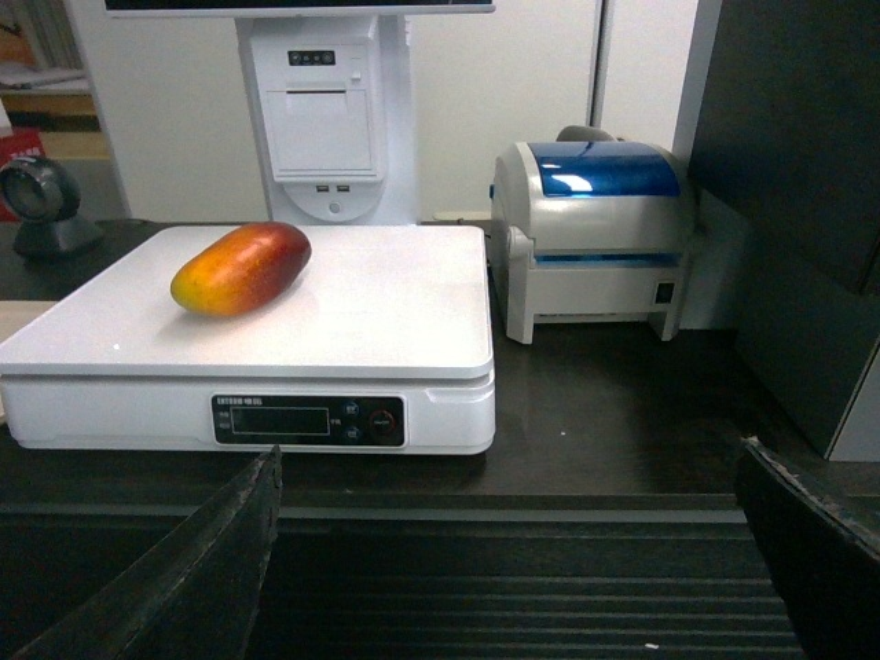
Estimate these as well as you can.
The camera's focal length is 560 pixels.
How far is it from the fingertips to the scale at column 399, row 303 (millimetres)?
357 millimeters
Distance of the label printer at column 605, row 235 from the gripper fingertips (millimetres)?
442 millimeters
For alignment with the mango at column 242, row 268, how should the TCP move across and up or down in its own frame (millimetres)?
left: 164 millimeters; down: 87 millimeters
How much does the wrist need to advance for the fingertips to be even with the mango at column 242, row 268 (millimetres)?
301 millimeters
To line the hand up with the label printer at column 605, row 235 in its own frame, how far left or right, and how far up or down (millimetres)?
right: 127 millimeters; down: 99 millimeters
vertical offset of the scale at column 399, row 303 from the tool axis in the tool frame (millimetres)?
down: 128 millimeters
